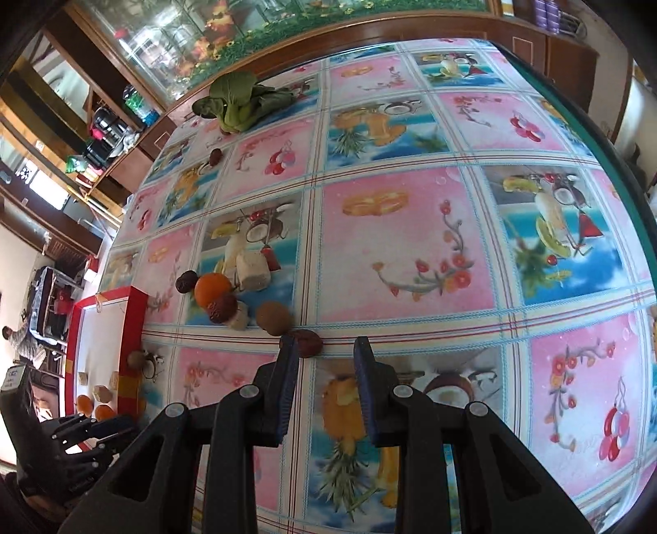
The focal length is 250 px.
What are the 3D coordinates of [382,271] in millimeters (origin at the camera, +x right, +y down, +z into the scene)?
(40, -4, 175)

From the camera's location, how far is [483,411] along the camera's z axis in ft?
0.198

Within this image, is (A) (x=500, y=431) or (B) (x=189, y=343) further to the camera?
(B) (x=189, y=343)

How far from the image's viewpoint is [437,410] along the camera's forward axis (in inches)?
2.77

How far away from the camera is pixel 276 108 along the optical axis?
334mm

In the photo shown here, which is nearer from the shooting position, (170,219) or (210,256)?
(210,256)

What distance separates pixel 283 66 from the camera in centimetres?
85.9

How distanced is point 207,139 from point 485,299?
1.657ft

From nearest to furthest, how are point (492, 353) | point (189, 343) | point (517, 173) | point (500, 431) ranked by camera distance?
point (500, 431) < point (492, 353) < point (517, 173) < point (189, 343)

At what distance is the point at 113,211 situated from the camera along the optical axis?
153.4 cm

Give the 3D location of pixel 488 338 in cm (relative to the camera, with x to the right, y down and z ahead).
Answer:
(10.1, 3.8, 13.1)

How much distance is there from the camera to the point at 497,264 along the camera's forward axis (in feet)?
0.477

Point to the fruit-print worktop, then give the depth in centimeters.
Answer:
(410, 255), 17.2 centimeters

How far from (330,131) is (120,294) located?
339 millimetres

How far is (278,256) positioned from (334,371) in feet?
0.350

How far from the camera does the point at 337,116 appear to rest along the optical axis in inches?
10.73

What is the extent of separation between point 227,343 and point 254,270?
0.068 meters

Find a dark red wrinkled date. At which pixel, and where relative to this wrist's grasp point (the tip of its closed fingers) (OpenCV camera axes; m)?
(307, 341), offset (-0.013, 0.005, 0.030)

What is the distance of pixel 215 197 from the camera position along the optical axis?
0.289 meters
